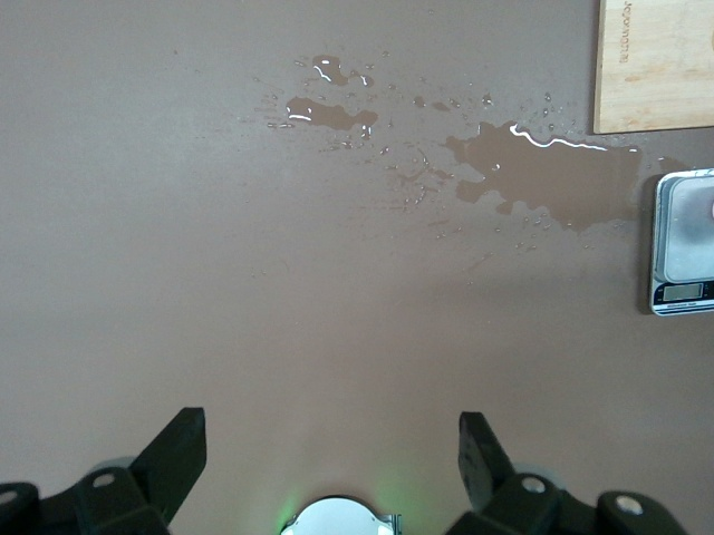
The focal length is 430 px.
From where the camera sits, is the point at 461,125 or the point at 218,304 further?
the point at 218,304

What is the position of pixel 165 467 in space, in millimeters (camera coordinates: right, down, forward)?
(-55, 55, 122)

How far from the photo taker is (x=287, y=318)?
2.102 ft

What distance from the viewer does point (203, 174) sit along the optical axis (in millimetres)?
591

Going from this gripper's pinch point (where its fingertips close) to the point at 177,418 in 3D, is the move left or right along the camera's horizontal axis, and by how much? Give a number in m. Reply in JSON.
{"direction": "left", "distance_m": 0.050}

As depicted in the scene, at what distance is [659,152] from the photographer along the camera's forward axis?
587mm

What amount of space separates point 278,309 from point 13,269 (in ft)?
1.263

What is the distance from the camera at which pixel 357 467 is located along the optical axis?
70.1 centimetres

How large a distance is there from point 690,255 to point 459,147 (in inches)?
13.67

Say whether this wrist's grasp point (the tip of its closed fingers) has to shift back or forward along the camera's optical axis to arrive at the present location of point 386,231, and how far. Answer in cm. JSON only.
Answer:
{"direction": "forward", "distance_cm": 44.7}

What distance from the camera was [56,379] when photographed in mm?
661

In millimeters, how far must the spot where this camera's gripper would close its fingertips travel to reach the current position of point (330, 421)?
547

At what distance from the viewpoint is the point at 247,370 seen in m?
0.660

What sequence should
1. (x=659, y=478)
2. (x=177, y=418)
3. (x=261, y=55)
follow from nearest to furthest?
1. (x=177, y=418)
2. (x=261, y=55)
3. (x=659, y=478)

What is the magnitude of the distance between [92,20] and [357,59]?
13.41 inches

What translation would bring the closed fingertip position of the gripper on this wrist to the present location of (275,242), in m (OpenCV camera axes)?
(-0.111, -0.105, 0.449)

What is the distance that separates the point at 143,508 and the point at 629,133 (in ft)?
2.235

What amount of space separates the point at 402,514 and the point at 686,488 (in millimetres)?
473

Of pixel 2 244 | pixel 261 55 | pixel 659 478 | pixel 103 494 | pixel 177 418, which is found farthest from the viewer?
pixel 659 478

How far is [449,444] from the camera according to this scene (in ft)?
2.269

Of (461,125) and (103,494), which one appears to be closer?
(103,494)

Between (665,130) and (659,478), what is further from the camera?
(659,478)

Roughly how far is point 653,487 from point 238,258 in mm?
767

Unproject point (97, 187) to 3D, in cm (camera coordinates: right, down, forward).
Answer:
(-36.4, -11.7, 59.4)

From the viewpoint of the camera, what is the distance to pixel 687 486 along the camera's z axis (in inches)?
28.01

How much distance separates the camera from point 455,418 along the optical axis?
0.681m

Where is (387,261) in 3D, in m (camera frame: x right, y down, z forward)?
(0.039, -0.016, 0.621)
